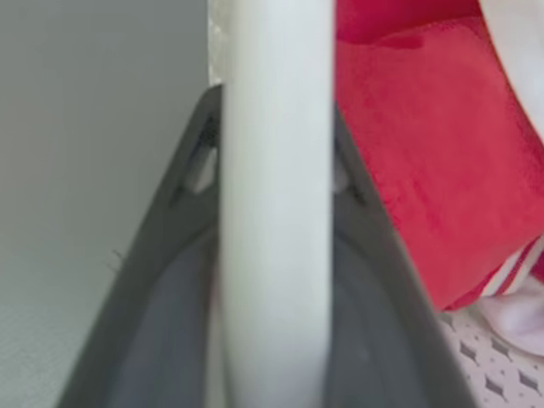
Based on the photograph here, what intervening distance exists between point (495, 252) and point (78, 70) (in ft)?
0.448

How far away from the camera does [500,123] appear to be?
0.582 feet

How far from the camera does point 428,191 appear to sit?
6.84 inches

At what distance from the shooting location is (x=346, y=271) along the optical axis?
0.072m

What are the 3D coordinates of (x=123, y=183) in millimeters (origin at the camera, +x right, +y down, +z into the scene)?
(-50, -7, 235)

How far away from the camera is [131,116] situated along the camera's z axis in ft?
0.748

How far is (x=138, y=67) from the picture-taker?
0.730 ft

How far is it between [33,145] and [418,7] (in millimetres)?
130

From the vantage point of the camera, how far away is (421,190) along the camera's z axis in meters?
0.173

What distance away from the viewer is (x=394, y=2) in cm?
17.4

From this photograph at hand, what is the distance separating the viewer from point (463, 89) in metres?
0.171

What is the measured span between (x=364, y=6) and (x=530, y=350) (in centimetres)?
12.7

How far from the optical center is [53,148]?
22.5cm

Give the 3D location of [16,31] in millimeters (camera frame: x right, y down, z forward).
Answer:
(-81, -54, 208)

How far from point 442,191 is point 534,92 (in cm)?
3.5

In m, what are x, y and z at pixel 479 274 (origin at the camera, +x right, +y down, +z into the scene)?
(0.055, 0.018, 0.192)
